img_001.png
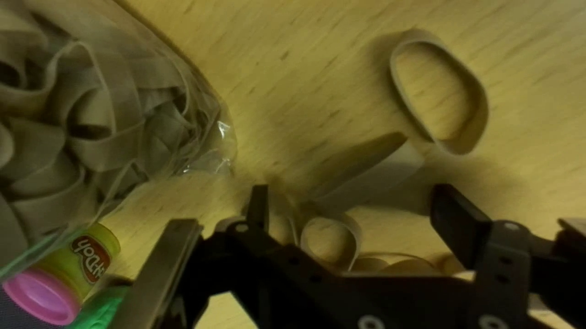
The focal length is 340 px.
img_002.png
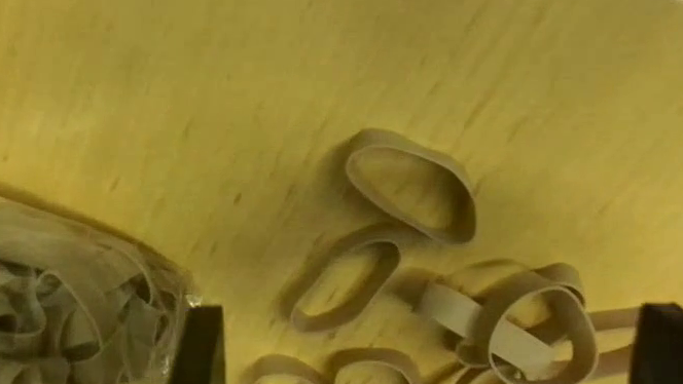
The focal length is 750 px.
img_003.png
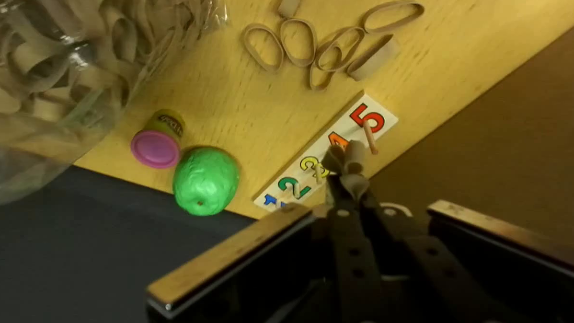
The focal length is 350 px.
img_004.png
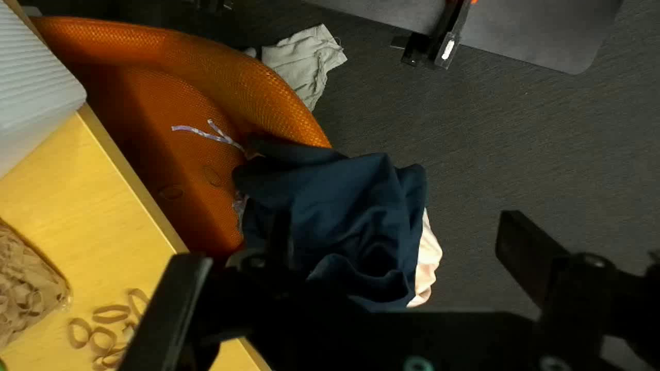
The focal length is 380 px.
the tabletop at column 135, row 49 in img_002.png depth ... 25.4cm
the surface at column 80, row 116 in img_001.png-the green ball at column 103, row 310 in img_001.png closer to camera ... the surface at column 80, row 116 in img_001.png
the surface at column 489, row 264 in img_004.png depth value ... 145.0cm
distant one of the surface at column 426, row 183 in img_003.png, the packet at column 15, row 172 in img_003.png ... the surface at column 426, row 183 in img_003.png
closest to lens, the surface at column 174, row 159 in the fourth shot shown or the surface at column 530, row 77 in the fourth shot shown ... the surface at column 174, row 159 in the fourth shot shown
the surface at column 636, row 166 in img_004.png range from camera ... 128.4cm
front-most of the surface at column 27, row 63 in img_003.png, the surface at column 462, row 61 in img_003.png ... the surface at column 27, row 63 in img_003.png
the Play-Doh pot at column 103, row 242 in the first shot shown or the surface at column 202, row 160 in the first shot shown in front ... the surface at column 202, row 160 in the first shot shown
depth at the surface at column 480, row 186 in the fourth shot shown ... 131.4cm
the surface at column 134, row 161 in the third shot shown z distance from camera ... 45.4cm
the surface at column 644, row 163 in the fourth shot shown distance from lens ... 127.8cm
